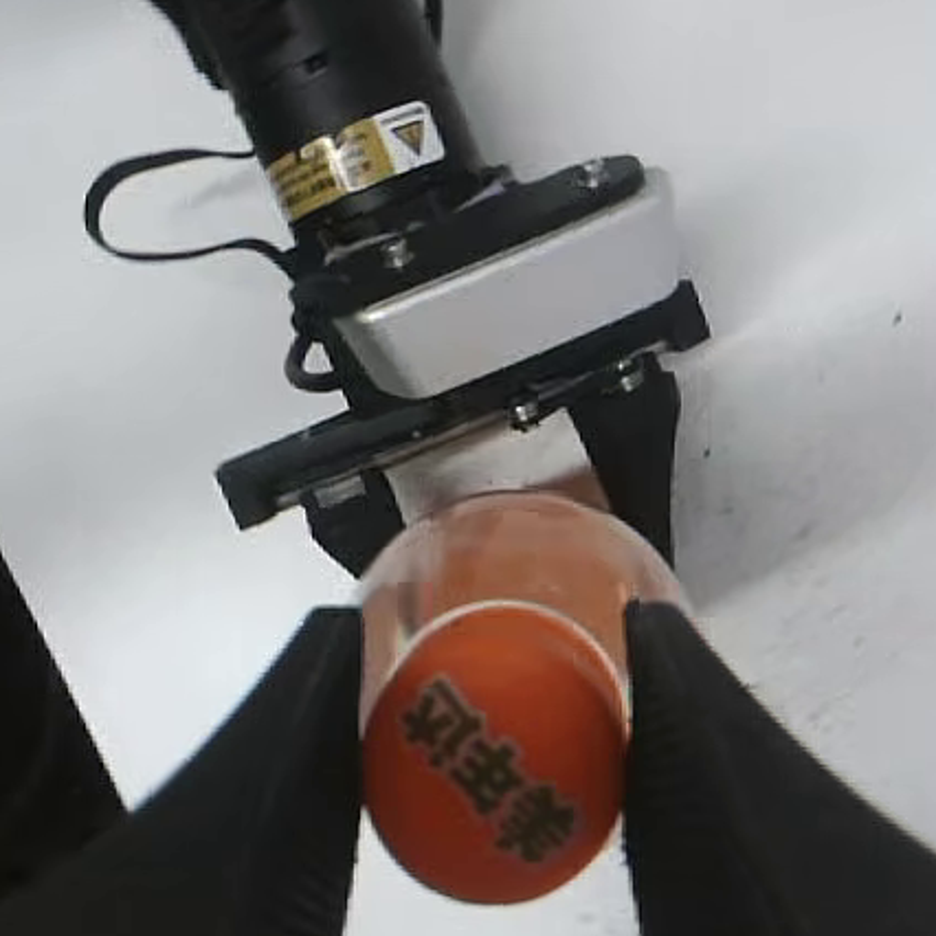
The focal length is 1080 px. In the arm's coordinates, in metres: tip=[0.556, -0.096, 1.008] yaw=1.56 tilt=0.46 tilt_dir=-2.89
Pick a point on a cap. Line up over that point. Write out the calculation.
Cap: at (493, 781)
Going straight down, the gripper lands at: (497, 697)
Error right in the image ≈ 0.001 m
Error up in the image ≈ -0.005 m
Image right, in the arm's axes = (cos(yaw), sin(yaw)) = (cos(1.56), sin(1.56)) = (0.011, 1.000)
Image up, in the arm's axes = (-sin(yaw), cos(yaw)) = (-1.000, 0.011)
Move = error right · image right + error up · image up = 0.001 · (0.011, 1.000) + (-0.005) · (-1.000, 0.011) = (0.005, 0.001) m
Target = tip + move = (0.556, -0.096) + (0.005, 0.001) = (0.561, -0.095) m
Length of the move = √(0.005² + 0.001²) = 0.005 m
Already lined up (within 0.02 m)? 0.005 < 0.02, so yes
